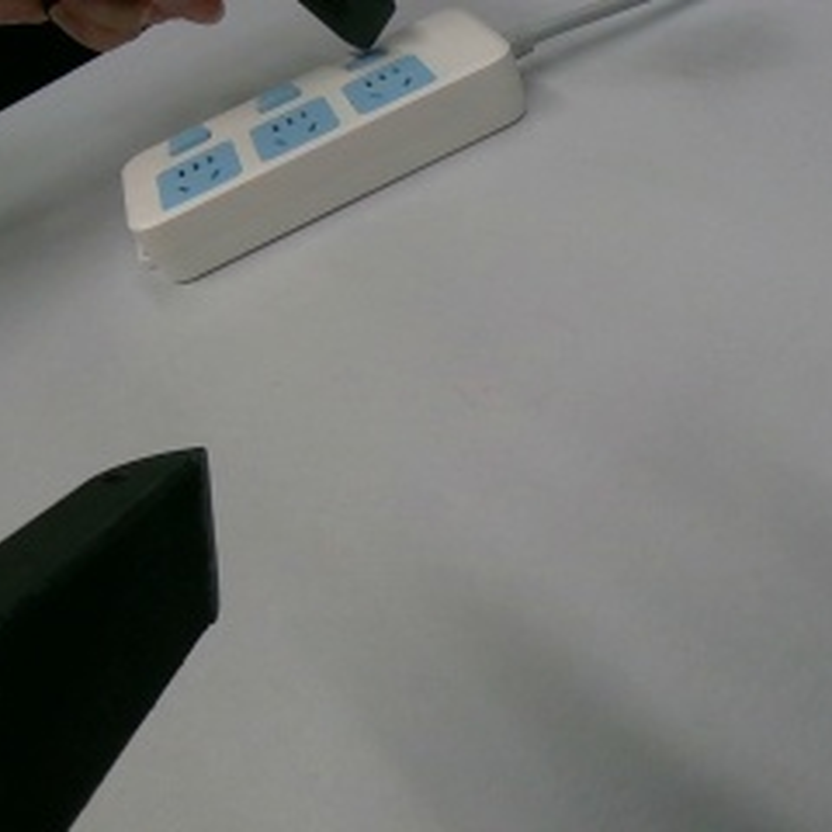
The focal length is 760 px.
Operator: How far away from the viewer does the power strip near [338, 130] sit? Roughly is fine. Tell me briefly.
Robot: Close to 11 inches.
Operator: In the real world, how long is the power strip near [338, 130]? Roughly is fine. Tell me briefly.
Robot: 6 inches end to end.
